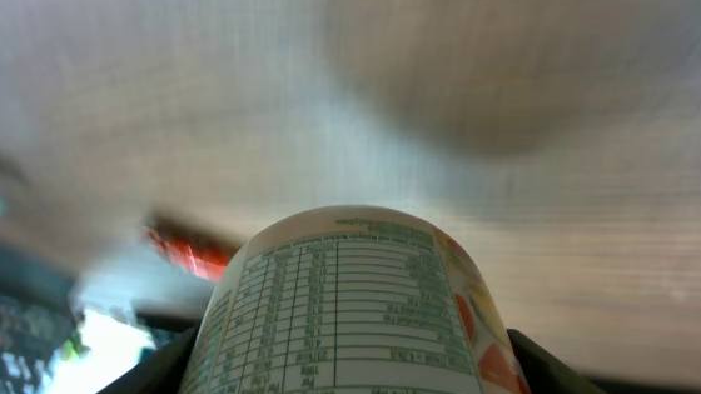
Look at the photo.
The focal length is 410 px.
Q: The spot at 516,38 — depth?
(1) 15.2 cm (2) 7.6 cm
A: 2
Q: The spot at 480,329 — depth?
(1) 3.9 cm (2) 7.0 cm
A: 2
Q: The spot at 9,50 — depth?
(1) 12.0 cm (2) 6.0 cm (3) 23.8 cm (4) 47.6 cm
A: 1
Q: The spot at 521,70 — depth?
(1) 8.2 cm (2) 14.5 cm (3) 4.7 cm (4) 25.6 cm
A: 1
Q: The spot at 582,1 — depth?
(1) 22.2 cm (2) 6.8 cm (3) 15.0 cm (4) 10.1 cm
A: 2
